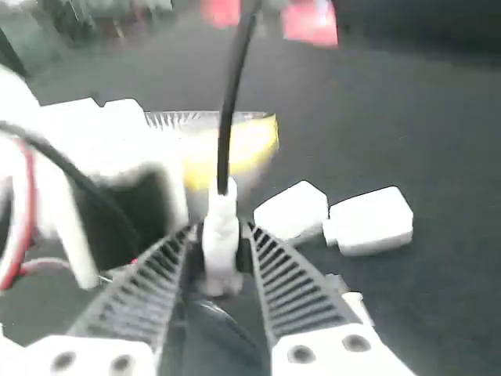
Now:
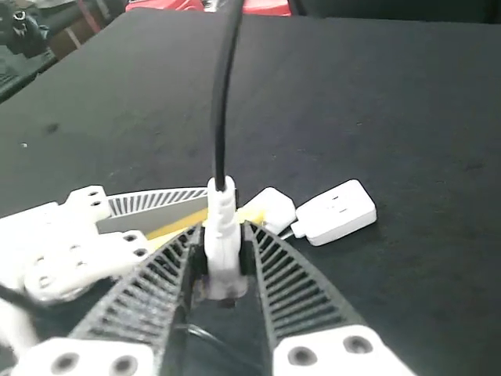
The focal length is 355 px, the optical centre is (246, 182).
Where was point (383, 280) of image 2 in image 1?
[415, 292]
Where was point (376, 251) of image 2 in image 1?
[411, 262]
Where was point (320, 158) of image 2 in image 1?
[360, 162]
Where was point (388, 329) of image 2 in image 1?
[416, 343]
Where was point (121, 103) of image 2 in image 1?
[162, 85]
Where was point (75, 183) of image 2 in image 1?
hidden
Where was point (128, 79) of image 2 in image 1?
[173, 64]
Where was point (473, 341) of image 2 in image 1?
out of view
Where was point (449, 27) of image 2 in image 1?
out of view
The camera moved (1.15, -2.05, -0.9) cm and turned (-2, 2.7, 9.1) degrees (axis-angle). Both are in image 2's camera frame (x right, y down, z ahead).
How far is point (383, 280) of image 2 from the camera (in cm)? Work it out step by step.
In image 1: (415, 292)
Lens distortion: small
Without the rotation = (415, 292) rotated by (2, -2.7, -9.1) degrees = (407, 251)
Disparity in y = 251 − 280 = -29 px
Pixels from centre = 251 − 182 = 69 px
Depth = (focal length × move down − pixels from centre × move ahead) / disparity = (355 × (-2.05) − 69 × (-0.9)) / (-29) = (-727.75 − (-62.1)) / (-29) = -665.65 / (-29) = 23.0 cm
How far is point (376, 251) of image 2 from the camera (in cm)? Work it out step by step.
In image 1: (411, 262)
Lens distortion: small
Without the rotation = (411, 262) rotated by (2, -2.7, -9.1) degrees = (399, 223)
Disparity in y = 223 − 251 = -28 px
Pixels from centre = 223 − 182 = 41 px
Depth = (focal length × move down − pixels from centre × move ahead) / disparity = (355 × (-2.05) − 41 × (-0.9)) / (-28) = (-727.75 − (-36.9)) / (-28) = -690.85 / (-28) = 24.7 cm
